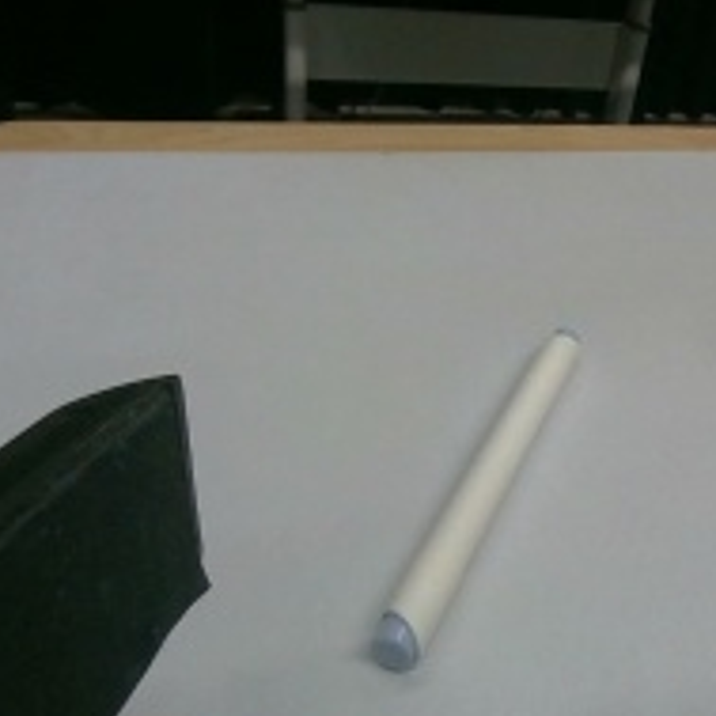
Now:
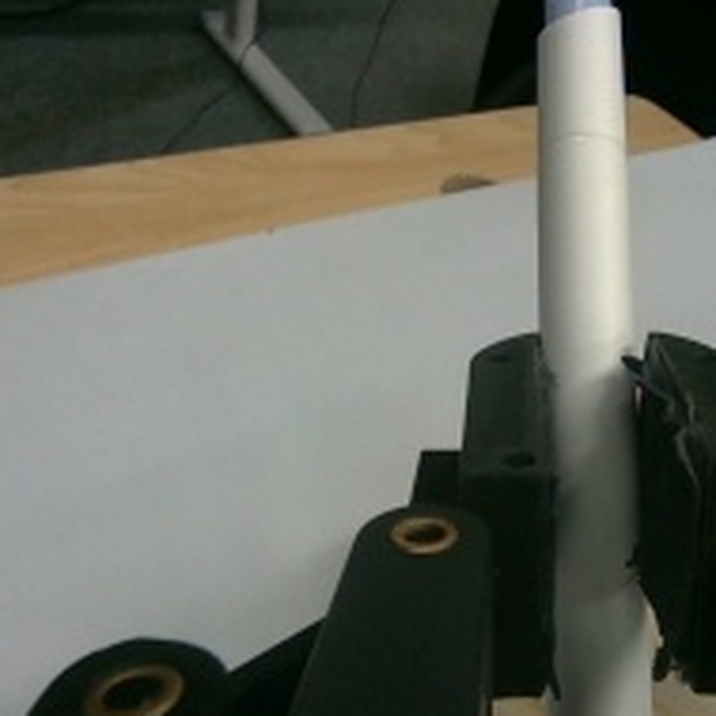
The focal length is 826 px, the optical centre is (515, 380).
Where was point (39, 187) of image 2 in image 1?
[538, 130]
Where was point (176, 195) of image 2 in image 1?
[626, 143]
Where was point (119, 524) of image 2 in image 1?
[620, 253]
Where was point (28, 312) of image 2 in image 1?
[550, 163]
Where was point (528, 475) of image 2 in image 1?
on the gripper
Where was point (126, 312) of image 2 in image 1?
[611, 172]
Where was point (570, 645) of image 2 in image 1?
on the gripper
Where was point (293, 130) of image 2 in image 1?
hidden
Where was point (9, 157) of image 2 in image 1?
hidden
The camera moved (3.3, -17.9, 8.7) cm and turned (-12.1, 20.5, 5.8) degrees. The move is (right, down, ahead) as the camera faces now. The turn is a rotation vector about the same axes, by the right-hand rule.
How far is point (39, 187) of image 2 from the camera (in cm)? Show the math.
Same point in image 1: (538, 130)
Lens distortion: small
Corrected for the turn = (538, 130) rotated by (12.1, -20.5, -5.8) degrees = (178, -88)
Shift in y = -88 - 187 = -275 px
Pixels from centre = -88 - 380 = -468 px
Depth = (focal length * move down - pixels from centre * move ahead) / shift = (826 * (-17.9) - (-468) * 8.7) / (-275) = (-14785.4 - (-4071.6)) / (-275) = -10713.8 / (-275) = 39.0 cm
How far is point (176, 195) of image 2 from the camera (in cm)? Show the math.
Same point in image 1: (626, 143)
Lens distortion: small
Corrected for the turn = (626, 143) rotated by (12.1, -20.5, -5.8) degrees = (285, -66)
Shift in y = -66 - 195 = -261 px
Pixels from centre = -66 - 380 = -446 px
Depth = (focal length * move down - pixels from centre * move ahead) / shift = (826 * (-17.9) - (-446) * 8.7) / (-261) = (-14785.4 - (-3880.2)) / (-261) = -10905.2 / (-261) = 41.8 cm
